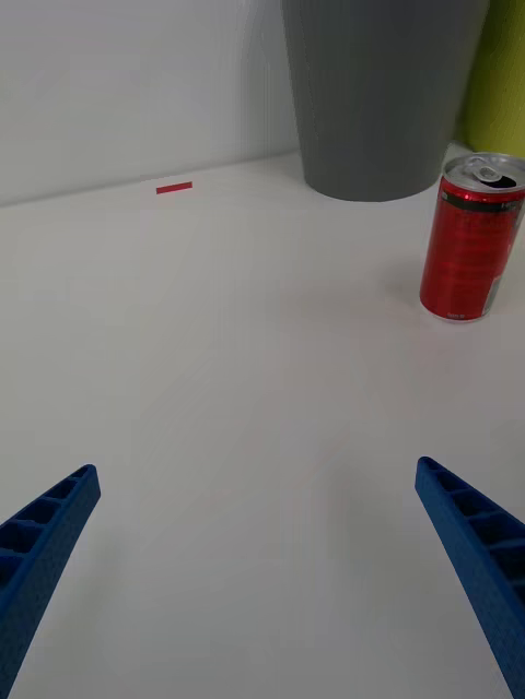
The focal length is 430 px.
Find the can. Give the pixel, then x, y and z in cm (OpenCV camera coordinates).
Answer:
(470, 241), at (13.0, -6.8, 26.4)

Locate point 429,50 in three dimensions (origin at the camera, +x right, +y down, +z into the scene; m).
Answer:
(0.138, -0.248, 0.350)

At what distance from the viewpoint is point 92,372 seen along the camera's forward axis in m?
0.308

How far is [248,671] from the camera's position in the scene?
0.163 m

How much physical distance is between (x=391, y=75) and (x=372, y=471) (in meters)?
0.333

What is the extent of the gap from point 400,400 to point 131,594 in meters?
0.176

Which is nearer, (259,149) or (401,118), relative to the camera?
(401,118)

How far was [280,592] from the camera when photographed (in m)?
0.183

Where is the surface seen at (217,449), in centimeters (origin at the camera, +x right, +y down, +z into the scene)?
(-2.5, 5.6, 24.5)

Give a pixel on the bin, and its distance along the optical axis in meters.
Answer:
(377,97), 0.377 meters

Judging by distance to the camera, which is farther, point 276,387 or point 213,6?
point 213,6

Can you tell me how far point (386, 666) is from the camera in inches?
6.27

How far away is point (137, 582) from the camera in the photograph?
0.633ft

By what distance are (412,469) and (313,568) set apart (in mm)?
73

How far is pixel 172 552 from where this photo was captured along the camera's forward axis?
202 millimetres

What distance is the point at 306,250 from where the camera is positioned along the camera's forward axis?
1.305ft

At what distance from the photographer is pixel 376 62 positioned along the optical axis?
0.357 meters

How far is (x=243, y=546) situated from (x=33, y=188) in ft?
1.765

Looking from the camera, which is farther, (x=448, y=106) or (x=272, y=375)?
(x=448, y=106)
